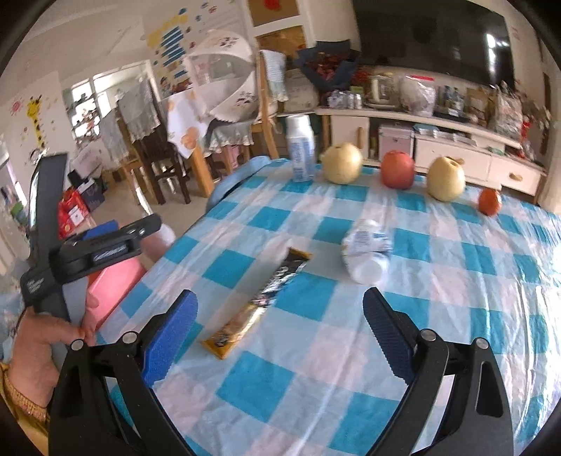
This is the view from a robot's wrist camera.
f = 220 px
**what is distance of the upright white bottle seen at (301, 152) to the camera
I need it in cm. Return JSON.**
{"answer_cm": 39.7}

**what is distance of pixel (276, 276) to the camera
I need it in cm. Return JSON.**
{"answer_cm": 23.4}

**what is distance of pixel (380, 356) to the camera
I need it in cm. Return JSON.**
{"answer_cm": 15.9}

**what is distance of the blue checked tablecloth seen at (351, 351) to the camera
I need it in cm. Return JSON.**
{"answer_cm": 17.1}

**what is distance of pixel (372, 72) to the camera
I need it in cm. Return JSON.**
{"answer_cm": 109.5}

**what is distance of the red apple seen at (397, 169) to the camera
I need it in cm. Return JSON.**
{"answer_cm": 33.9}

